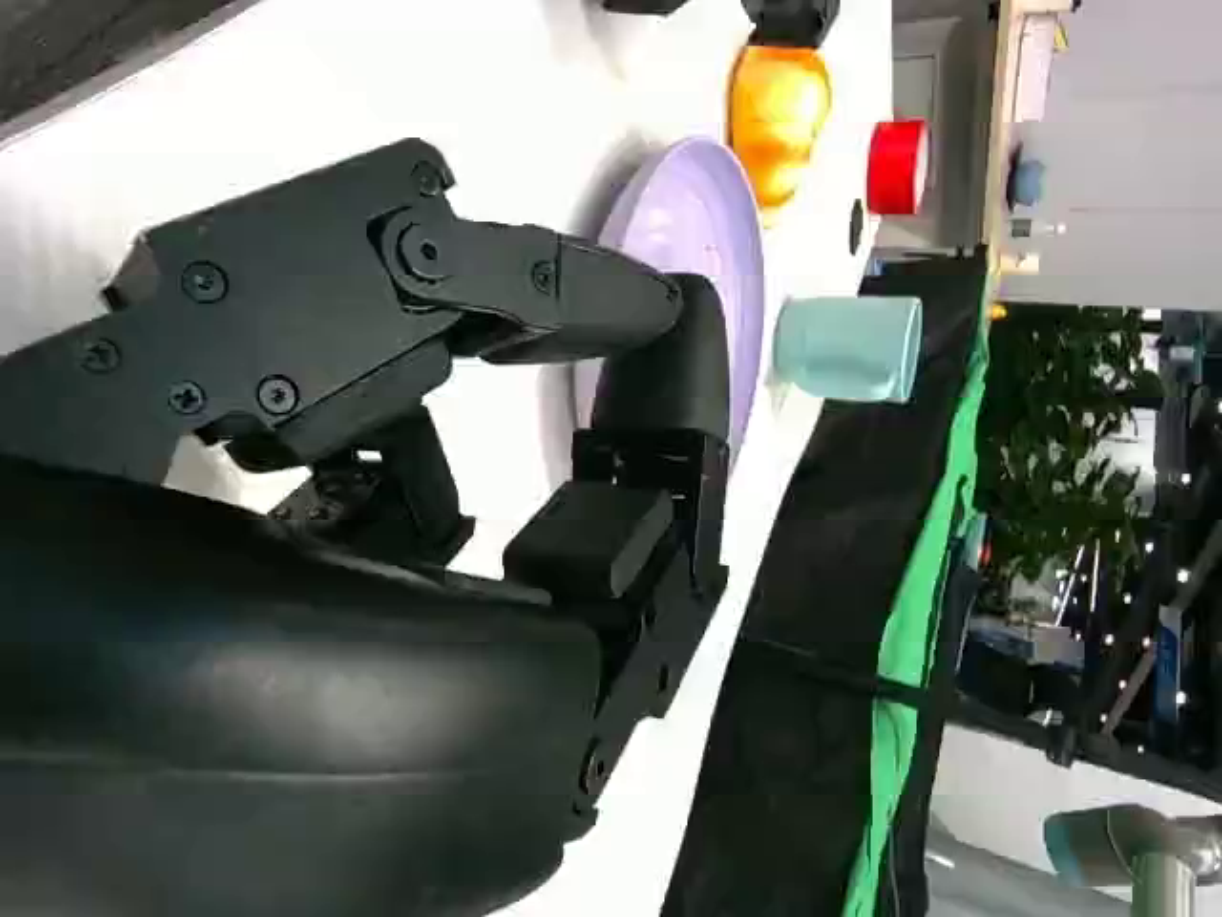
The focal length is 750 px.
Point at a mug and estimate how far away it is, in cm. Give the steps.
Position in the image: (850, 348)
Edges: (846, 297), (846, 402)
Span in the image = 402 - 297 = 105 px
Physical span ≈ 7.8 cm
Distance = focal length · physical span / span in the image = 750 · 7.8 / 105 = 55.7 cm
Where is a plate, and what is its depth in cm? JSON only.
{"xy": [716, 218], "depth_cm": 40.1}
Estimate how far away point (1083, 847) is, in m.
1.237
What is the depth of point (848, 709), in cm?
87.2
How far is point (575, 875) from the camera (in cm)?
41.5
